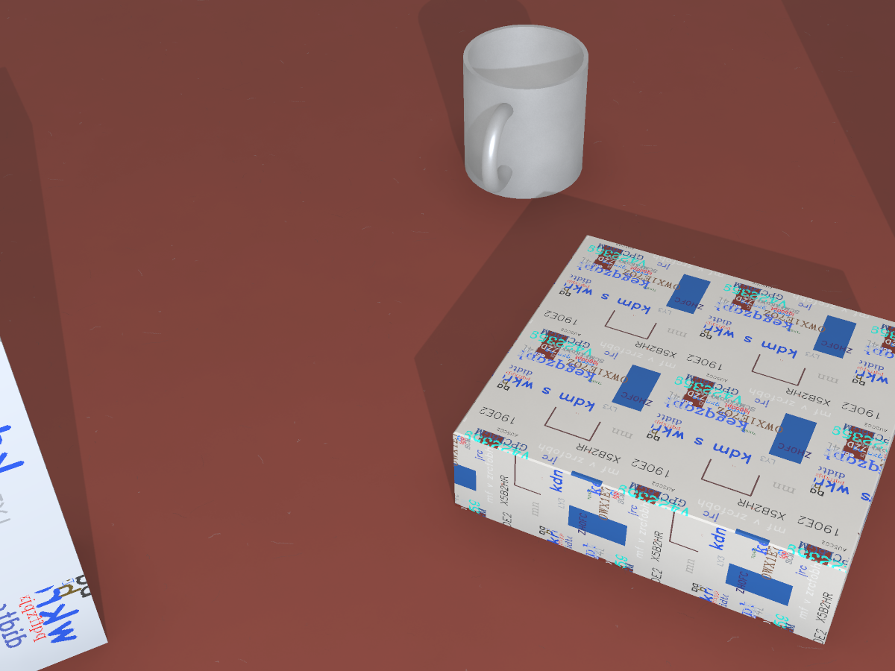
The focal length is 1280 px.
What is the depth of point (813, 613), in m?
0.578
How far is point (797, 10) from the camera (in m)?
1.021
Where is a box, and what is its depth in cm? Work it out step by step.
Location: (688, 432)
Edges: (501, 362), (876, 489)
Size in pixels = √((876 − 501)² + (489 − 362)²) = 396 px
Actual size ≈ 18.9 cm
Distance = focal length × actual size ÷ size in pixels = 1280 × 18.9 ÷ 396 = 61.1 cm
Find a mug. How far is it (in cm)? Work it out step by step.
Location: (524, 115)
Edges: (525, 24), (525, 198)
Size in pixels = 198 − 24 = 174 px
Actual size ≈ 11.6 cm
Distance = focal length × actual size ÷ size in pixels = 1280 × 11.6 ÷ 174 = 85.3 cm
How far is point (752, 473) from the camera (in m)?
0.592
